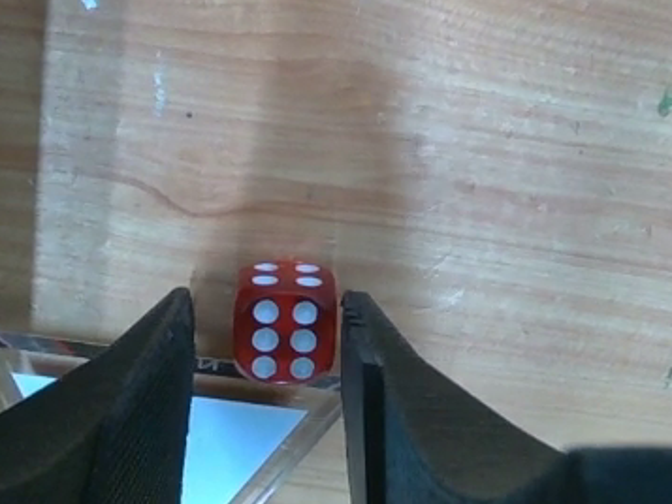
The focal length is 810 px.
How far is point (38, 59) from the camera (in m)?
0.142
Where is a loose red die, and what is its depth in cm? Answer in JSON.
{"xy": [285, 318], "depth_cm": 14.2}
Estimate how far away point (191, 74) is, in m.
0.144
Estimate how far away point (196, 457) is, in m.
0.154
